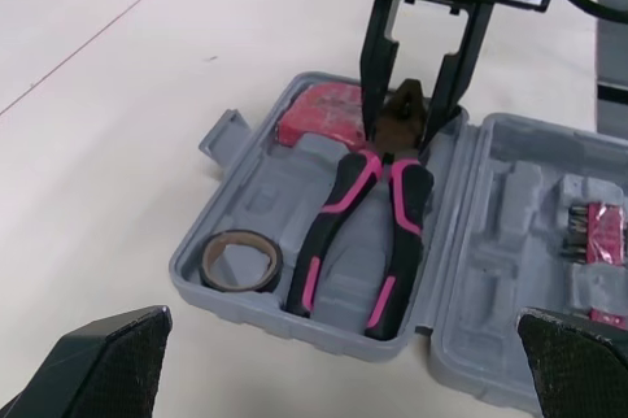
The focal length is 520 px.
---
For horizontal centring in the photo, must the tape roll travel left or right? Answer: Right
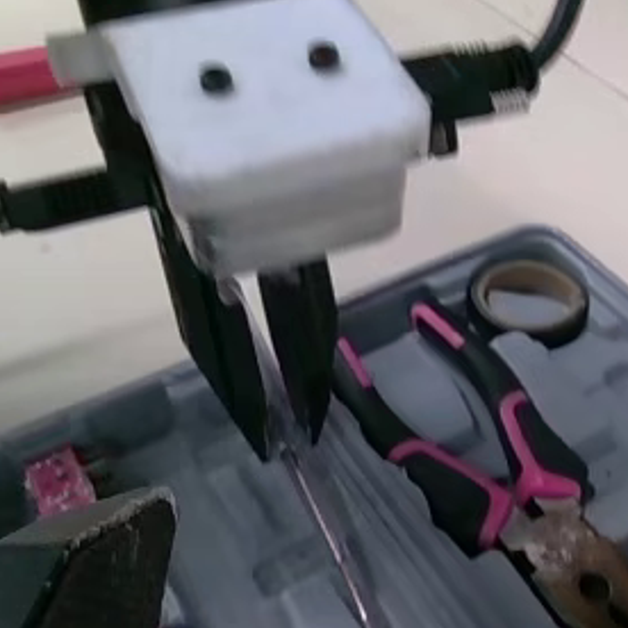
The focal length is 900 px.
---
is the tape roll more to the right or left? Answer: Right
